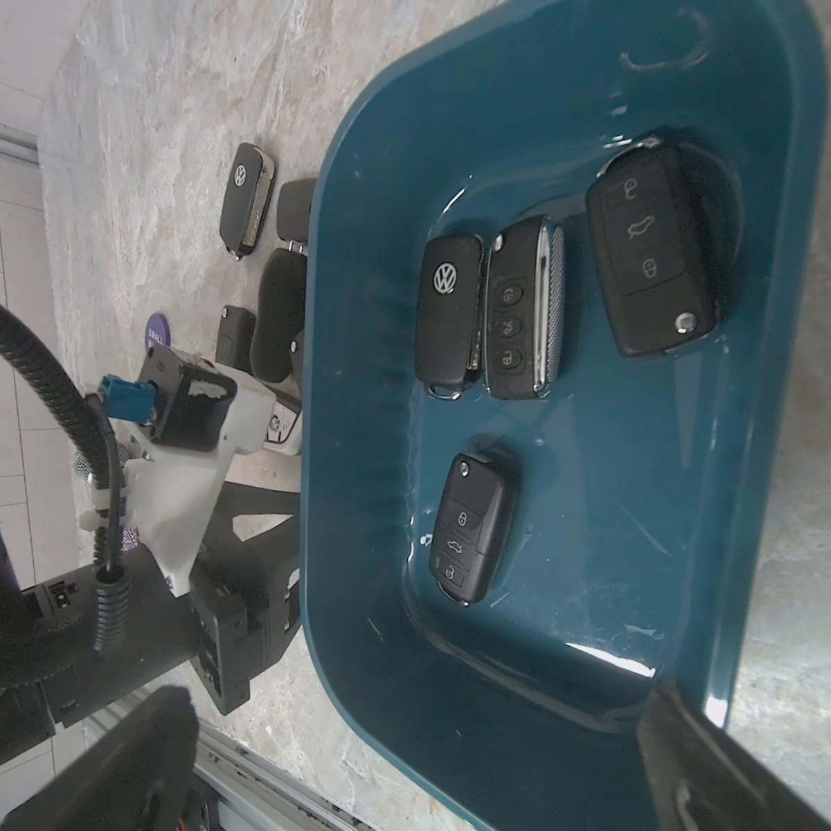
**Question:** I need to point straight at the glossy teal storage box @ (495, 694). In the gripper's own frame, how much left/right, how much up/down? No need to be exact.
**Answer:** Shift 1 in right and 4 in down.

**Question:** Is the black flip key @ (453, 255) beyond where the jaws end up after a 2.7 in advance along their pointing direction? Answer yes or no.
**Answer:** yes

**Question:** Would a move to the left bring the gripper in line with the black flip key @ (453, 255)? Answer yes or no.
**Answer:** no

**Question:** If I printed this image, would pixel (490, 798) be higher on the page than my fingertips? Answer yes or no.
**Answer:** No.

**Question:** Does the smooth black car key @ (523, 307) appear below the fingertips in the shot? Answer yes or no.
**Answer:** No.

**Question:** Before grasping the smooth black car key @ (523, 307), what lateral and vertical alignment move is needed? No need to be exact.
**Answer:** It needs 2 in right and 2 in up.

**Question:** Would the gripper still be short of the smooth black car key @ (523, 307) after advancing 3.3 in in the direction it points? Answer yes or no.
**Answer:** yes

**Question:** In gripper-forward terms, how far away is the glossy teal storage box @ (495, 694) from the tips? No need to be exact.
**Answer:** Approx. 3 in.

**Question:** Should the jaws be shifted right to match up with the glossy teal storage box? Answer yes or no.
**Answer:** yes

